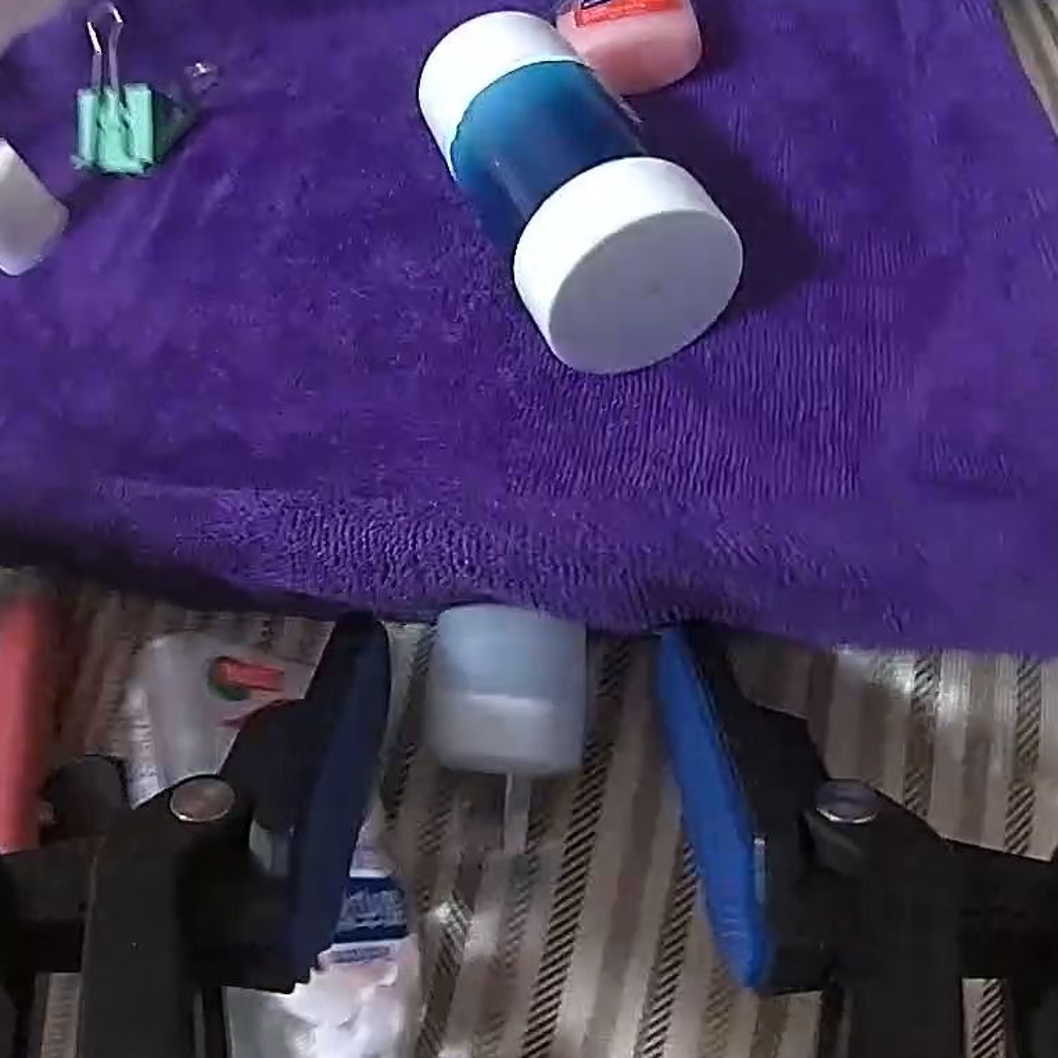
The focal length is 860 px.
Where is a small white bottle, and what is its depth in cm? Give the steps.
Position in the image: (508, 687)
Endpoints: (425, 717), (584, 737)
Span in pixels = √((584 − 425)² + (737 − 717)²) = 160 px
Physical span ≈ 2.2 cm
Depth = focal length × physical span ÷ span in pixels = 860 × 2.2 ÷ 160 = 11.8 cm
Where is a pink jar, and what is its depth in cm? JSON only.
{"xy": [632, 17], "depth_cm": 17.8}
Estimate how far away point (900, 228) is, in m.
0.15
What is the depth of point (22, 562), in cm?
15.4
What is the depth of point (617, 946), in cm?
10.4
